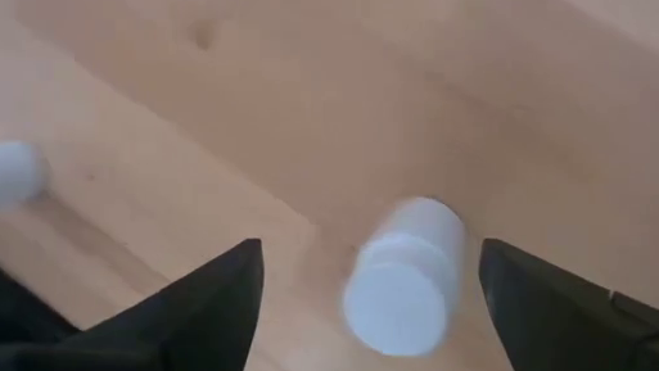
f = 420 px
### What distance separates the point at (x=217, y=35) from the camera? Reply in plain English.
Relative to the camera, the point at (x=217, y=35) sits at a depth of 23.4 cm.

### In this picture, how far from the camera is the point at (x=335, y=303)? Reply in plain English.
The depth of the point at (x=335, y=303) is 24.7 cm.

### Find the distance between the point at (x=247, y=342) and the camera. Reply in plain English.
Seen from the camera, the point at (x=247, y=342) lies at a depth of 9.0 cm.

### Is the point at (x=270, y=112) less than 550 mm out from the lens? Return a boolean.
True

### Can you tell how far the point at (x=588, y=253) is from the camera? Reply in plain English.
Relative to the camera, the point at (x=588, y=253) sits at a depth of 18.5 cm.

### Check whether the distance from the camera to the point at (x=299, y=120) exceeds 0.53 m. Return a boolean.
False

